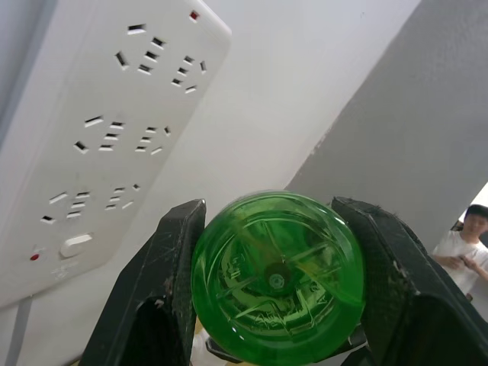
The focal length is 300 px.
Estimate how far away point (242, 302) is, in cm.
8.0
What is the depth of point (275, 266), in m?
0.080
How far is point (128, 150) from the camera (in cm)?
15.8
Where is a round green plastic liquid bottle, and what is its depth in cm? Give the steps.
Position in the image: (278, 286)
Edge pixels: (192, 278), (363, 278)
Span in pixels = 363 - 192 = 171 px
Real span ≈ 4.3 cm
Depth = focal length · real span / span in pixels = 300 · 4.3 / 171 = 7.5 cm
